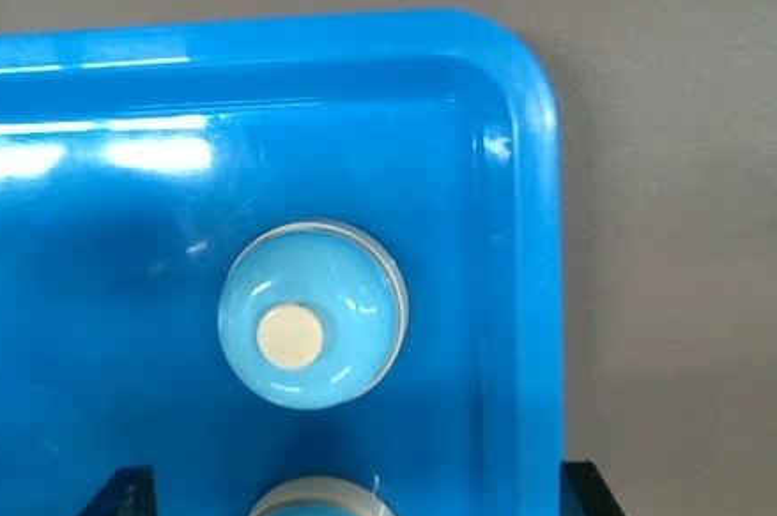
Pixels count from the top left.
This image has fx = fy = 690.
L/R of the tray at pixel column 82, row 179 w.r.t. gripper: Left.
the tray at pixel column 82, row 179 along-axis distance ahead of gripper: 3.8 in.
